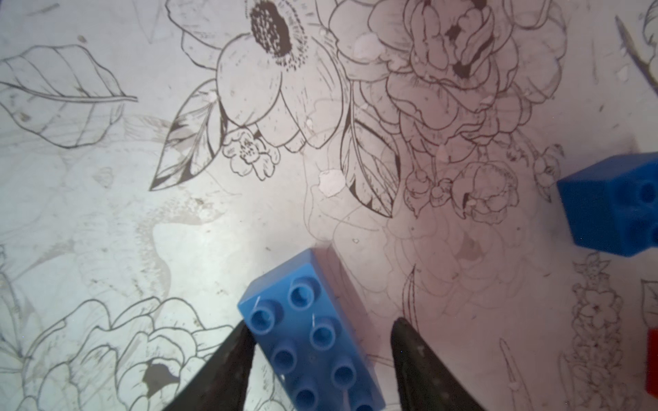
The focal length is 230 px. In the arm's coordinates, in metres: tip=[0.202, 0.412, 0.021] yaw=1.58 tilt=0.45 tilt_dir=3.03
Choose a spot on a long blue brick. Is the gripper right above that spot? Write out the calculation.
Long blue brick: at (313, 341)
Going straight down, the gripper lands at: (325, 332)
Offset right in the picture ≈ -0.006 m
Offset up in the picture ≈ 0.006 m (measured parallel to the ground, though from here the point appears below the landing spot)
Picture right, in the arm's axes = (cos(yaw), sin(yaw)) = (cos(1.58), sin(1.58)) = (-0.009, 1.000)
Picture up, in the arm's axes = (-sin(yaw), cos(yaw)) = (-1.000, -0.009)
Move = offset right * picture right + offset up * picture up = -0.006 * (-0.009, 1.000) + 0.006 * (-1.000, -0.009) = (-0.006, -0.006) m
Goal = tip + move = (0.202, 0.412) + (-0.006, -0.006) = (0.196, 0.406) m
Distance to move = sqrt((-0.006)^2 + (-0.006)^2) = 0.008 m
Lined up (within 0.02 m)? 0.008 < 0.02, so yes
